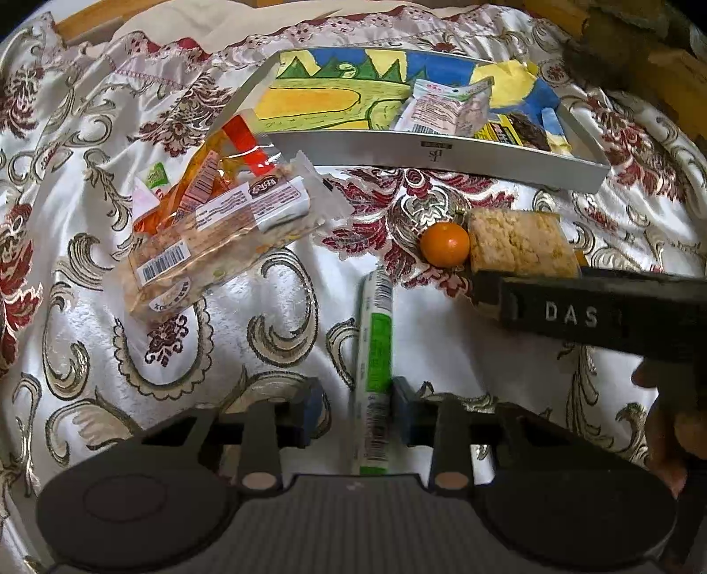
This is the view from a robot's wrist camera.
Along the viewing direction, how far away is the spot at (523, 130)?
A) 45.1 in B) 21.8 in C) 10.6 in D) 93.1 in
C
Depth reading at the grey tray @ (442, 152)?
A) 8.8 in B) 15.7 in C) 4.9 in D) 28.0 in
A
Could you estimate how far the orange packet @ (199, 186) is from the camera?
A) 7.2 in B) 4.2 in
A
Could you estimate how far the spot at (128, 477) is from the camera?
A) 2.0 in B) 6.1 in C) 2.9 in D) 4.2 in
A
